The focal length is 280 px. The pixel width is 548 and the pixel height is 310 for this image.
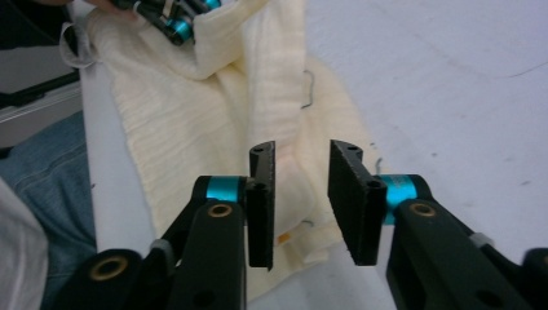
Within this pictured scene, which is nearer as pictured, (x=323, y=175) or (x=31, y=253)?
(x=323, y=175)

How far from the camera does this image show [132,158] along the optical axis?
19.5 cm

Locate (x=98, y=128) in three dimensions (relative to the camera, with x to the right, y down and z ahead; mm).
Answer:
(-136, -20, 217)

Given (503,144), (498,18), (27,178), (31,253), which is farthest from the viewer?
(27,178)

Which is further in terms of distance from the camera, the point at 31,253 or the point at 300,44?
the point at 31,253

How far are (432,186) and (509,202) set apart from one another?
3.6 centimetres

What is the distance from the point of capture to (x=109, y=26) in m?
0.263

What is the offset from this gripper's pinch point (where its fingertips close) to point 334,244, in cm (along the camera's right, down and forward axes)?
(2.2, 3.9, 3.0)

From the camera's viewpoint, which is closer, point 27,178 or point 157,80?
point 157,80

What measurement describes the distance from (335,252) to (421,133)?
3.55 inches

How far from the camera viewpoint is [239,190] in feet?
0.261

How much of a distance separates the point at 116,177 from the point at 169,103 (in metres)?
0.067

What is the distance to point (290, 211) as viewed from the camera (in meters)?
0.143

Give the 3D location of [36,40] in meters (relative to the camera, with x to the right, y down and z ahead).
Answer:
(-0.224, -0.108, 0.264)

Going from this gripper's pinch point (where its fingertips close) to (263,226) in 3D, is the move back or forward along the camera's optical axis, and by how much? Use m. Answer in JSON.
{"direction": "back", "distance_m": 0.038}

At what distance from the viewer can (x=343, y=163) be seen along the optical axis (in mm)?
92

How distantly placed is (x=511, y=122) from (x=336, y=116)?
101 mm

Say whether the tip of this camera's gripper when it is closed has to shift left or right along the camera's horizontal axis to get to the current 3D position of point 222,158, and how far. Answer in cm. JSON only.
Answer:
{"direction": "left", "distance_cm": 4.2}

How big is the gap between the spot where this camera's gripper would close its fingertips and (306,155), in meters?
0.061

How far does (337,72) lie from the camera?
0.208 m

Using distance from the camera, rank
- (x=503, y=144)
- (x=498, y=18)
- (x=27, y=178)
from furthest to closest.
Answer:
(x=27, y=178), (x=498, y=18), (x=503, y=144)

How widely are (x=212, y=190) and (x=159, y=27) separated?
180mm

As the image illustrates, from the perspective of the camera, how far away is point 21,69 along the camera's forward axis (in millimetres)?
1377

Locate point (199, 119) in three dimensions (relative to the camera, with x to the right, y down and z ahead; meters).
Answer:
(-0.053, -0.025, 0.203)

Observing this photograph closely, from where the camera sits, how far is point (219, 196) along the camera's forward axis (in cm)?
7.9

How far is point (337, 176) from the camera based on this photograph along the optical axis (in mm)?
96

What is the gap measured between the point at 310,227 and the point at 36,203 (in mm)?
299
